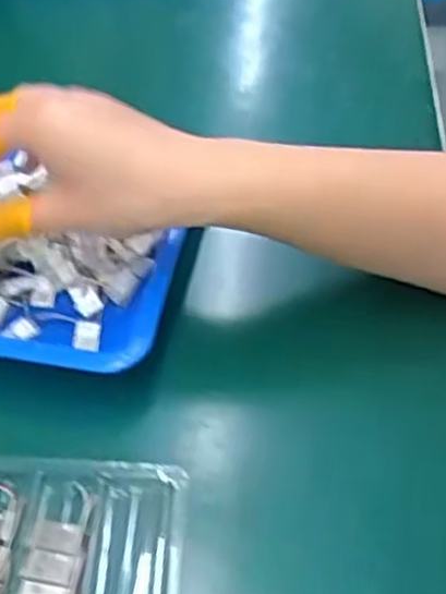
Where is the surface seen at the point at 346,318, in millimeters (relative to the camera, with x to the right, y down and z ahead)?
(63, 10, 430)

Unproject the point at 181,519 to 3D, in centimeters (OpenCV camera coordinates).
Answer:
(-1.8, 9.0, 34.4)

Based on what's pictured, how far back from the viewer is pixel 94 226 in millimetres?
370

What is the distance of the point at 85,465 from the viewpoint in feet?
1.176

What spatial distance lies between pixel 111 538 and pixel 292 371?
0.128 meters

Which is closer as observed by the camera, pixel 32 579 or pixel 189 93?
pixel 32 579

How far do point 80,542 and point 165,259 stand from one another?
0.144 m

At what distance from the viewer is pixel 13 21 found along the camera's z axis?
0.735m

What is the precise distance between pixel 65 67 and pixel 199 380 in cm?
48.1

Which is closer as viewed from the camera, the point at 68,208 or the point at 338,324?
the point at 68,208

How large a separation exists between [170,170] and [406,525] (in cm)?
17.7

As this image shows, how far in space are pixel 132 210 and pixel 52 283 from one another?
0.088 metres

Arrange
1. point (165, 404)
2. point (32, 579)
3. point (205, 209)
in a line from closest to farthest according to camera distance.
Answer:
point (32, 579) → point (205, 209) → point (165, 404)

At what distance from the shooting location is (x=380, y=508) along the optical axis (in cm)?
35.9

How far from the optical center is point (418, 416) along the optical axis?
383 millimetres

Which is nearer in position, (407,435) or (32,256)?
(407,435)

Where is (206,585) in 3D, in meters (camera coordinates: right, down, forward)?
(-0.007, 0.111, 0.328)

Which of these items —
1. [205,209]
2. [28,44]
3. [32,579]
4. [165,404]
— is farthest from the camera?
[28,44]

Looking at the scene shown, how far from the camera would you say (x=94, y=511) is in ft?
1.119

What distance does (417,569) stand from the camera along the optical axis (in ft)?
1.110

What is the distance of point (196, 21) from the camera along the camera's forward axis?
2.420ft

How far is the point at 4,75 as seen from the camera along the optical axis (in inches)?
31.04

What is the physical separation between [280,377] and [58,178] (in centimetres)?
14.9
